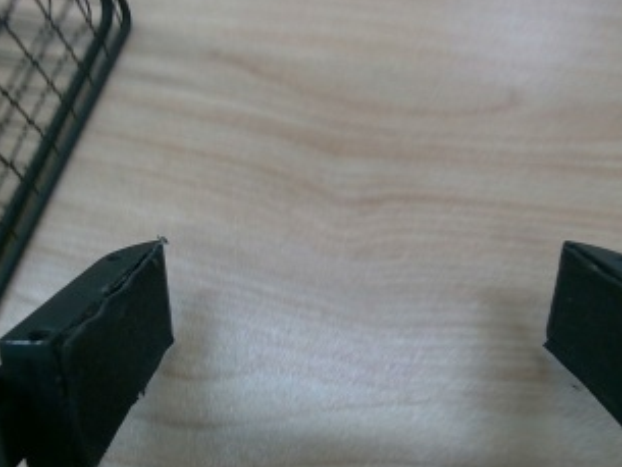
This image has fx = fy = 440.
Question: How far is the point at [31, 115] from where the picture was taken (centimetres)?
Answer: 13.1 cm

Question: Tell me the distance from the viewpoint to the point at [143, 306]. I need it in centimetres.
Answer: 7.8 cm

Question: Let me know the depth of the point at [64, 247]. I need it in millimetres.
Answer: 113 mm

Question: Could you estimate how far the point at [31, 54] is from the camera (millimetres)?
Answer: 141 mm

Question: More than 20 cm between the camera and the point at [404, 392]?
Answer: no

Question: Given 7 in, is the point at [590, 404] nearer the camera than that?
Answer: yes

